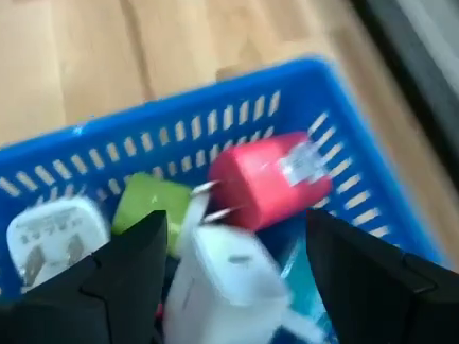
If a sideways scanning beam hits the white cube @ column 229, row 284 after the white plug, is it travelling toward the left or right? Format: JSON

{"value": "right"}

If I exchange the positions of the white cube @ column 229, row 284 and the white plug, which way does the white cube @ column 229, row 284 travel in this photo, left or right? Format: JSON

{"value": "left"}

